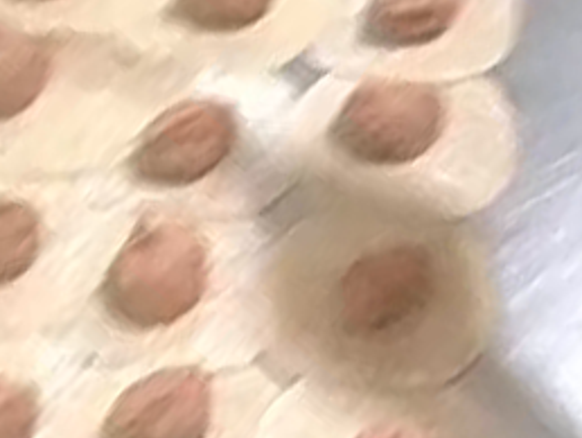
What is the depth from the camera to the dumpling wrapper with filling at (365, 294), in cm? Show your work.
Opposite edges: (260, 288), (497, 288)
Actual size across the line of sight ≈ 9.1 cm
Apparent size = 497 − 260 = 237 px
Focal length ≈ 1630 px
Depth = focal length × actual size / apparent size = 1630 × 9.1 / 237 = 62.6 cm
